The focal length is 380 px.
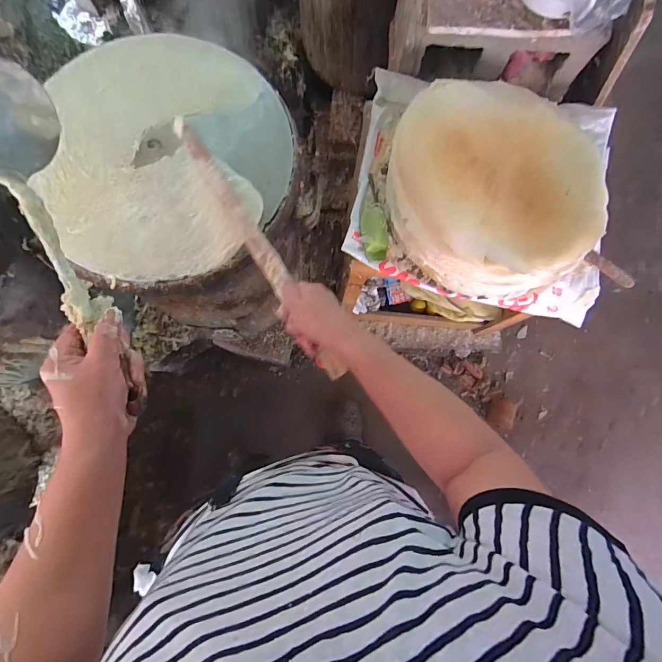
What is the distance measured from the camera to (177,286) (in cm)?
51.8

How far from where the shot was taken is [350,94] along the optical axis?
1.129m

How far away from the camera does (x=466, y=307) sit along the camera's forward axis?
3.637 feet

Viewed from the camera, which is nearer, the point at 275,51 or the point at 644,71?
the point at 275,51

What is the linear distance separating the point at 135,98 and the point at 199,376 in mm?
944

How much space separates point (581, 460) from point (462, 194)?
118.2 cm

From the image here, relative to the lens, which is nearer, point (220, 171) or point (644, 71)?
point (220, 171)

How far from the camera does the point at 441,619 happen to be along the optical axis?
204 millimetres

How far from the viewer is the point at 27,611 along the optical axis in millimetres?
279

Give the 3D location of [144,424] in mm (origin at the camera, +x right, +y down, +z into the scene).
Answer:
(-645, 322, 1323)

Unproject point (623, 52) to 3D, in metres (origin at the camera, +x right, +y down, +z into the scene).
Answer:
(0.518, -0.495, 0.678)

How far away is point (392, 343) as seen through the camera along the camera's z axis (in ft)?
3.883

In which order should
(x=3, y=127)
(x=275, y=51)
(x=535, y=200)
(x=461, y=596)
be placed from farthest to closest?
1. (x=275, y=51)
2. (x=535, y=200)
3. (x=3, y=127)
4. (x=461, y=596)

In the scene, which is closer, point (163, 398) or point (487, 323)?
point (487, 323)

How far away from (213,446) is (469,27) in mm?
1289

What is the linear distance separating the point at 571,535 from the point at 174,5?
124.4cm

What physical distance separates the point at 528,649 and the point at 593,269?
73.1cm

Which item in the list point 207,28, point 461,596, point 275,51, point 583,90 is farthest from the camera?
point 275,51

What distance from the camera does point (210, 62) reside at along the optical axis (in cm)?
53.6

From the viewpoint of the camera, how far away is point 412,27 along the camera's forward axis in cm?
71.9

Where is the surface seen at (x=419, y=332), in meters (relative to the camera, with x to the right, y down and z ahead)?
(0.277, 0.006, 1.200)

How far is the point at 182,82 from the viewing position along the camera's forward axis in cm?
53.0

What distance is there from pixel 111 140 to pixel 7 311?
0.321 meters
